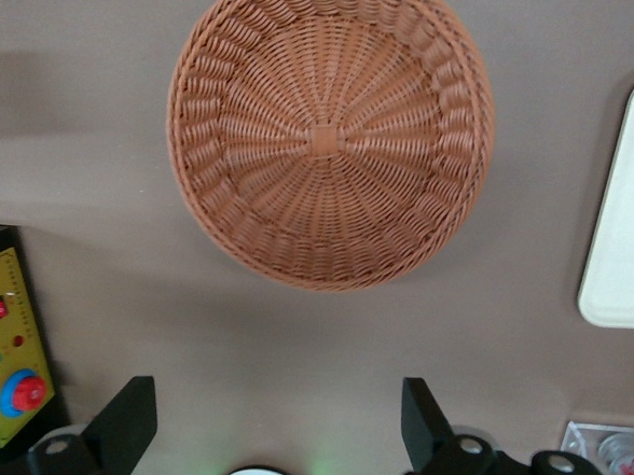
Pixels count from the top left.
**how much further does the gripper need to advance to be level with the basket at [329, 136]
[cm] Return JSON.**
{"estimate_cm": 27.3}

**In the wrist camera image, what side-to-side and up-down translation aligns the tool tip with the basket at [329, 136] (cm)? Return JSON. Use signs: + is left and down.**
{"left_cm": -2.9, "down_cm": -12.0}

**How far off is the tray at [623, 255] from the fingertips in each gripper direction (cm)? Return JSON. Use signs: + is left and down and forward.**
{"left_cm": -33.7, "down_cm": 0.0, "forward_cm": 27.2}

